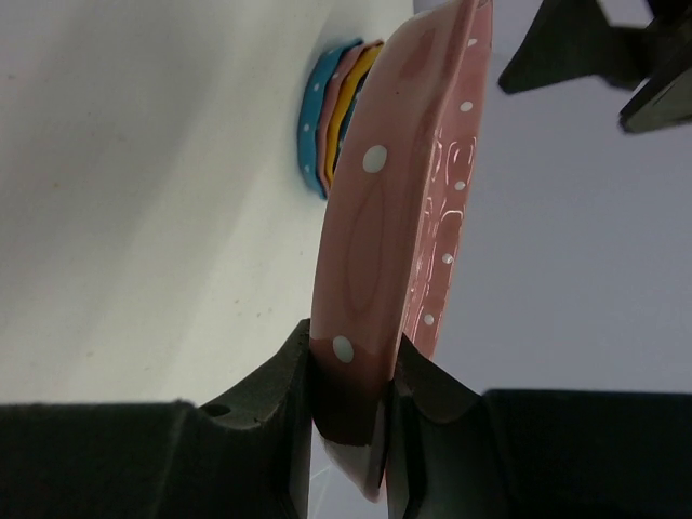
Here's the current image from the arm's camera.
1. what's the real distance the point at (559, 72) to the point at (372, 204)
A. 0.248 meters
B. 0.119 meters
A
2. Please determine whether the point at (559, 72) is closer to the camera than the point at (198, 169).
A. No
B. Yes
B
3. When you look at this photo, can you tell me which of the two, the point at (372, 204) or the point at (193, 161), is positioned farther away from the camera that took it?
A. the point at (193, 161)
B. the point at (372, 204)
A
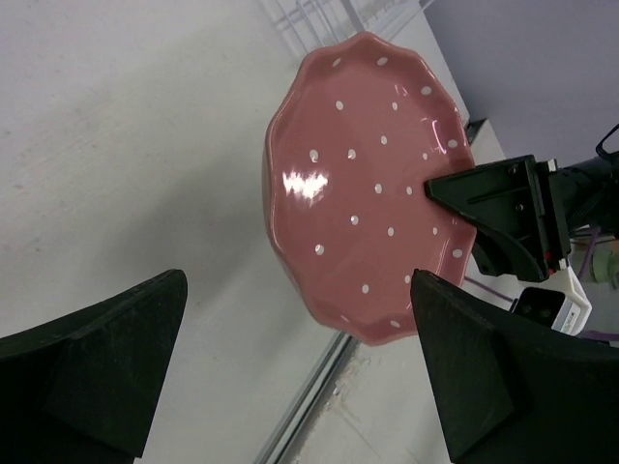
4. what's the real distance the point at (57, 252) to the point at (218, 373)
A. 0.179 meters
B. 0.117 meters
A
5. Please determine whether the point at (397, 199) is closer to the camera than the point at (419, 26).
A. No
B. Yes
B
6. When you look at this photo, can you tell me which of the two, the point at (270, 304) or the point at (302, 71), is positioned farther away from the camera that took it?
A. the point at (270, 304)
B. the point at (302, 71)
A
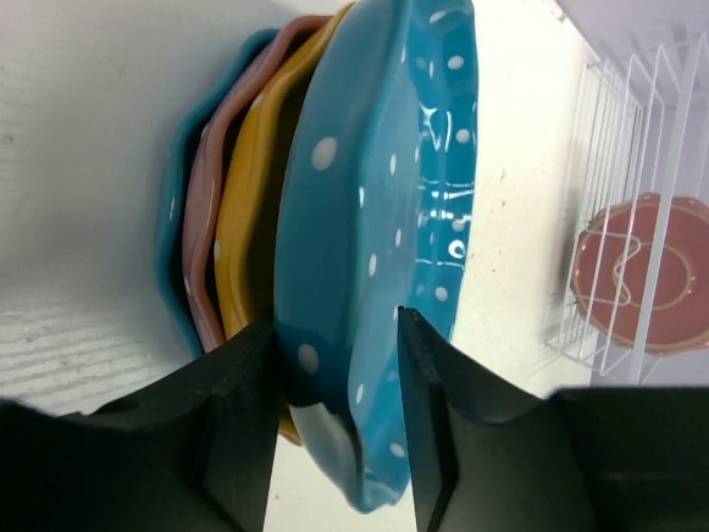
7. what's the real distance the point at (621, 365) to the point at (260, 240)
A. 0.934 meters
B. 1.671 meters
A
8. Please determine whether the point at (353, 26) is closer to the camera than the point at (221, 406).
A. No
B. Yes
A
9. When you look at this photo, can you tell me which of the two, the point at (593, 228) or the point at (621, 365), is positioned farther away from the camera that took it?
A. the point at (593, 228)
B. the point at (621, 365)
B
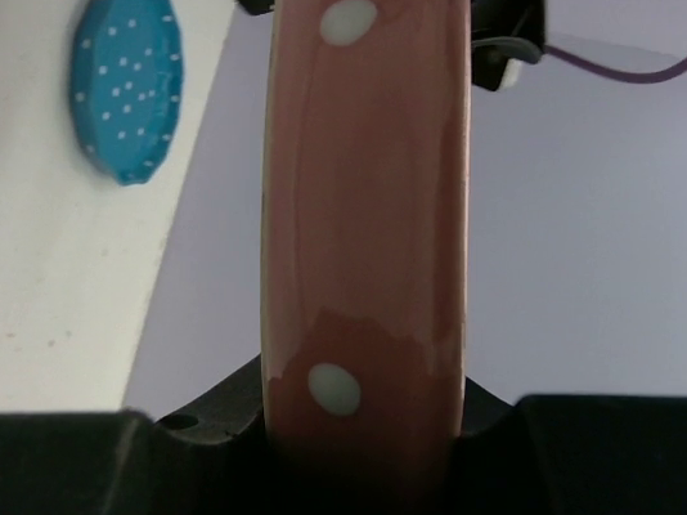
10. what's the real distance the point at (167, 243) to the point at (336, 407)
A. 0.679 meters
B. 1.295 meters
A
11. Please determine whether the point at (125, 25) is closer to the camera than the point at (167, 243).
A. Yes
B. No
A
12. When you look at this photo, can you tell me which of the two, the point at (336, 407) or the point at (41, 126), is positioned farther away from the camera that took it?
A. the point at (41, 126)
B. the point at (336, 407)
A
